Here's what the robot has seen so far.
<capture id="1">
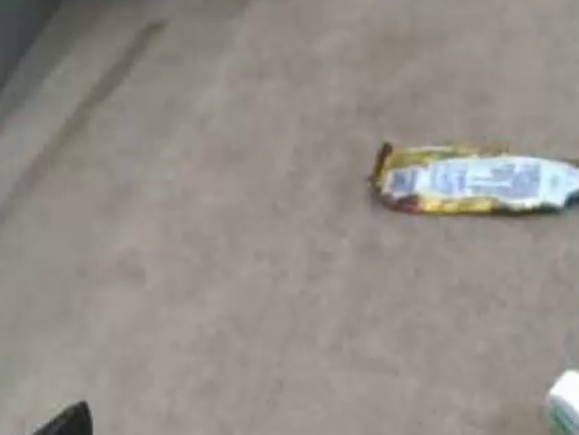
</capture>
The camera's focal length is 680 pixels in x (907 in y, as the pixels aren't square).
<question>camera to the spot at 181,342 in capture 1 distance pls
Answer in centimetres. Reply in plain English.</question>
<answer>The z-distance from the camera to the spot at 181,342 in capture 1 is 54.8 cm.</answer>
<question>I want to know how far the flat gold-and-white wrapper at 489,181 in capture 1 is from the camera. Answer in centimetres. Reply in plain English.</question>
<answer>The flat gold-and-white wrapper at 489,181 in capture 1 is at a depth of 55.7 cm.</answer>
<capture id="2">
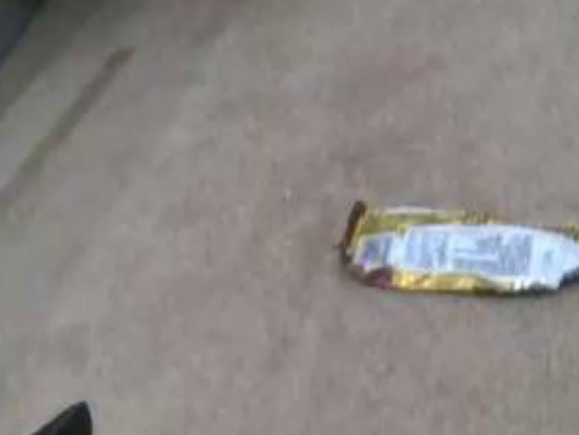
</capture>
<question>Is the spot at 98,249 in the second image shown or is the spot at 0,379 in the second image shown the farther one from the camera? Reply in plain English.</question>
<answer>Between the spot at 98,249 in the second image shown and the spot at 0,379 in the second image shown, the object deeper in the scene is the spot at 98,249 in the second image shown.</answer>
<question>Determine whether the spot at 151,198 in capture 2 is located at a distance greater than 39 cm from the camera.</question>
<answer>Yes</answer>
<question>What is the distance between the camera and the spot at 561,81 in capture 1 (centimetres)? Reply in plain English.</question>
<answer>Looking through the camera, the spot at 561,81 in capture 1 is about 64.5 cm away.</answer>
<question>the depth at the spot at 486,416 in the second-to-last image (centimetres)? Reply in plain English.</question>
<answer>The spot at 486,416 in the second-to-last image sits 42.1 cm from the camera.</answer>
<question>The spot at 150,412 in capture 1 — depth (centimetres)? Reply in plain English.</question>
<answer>The spot at 150,412 in capture 1 appears at a camera distance of 50.4 cm.</answer>
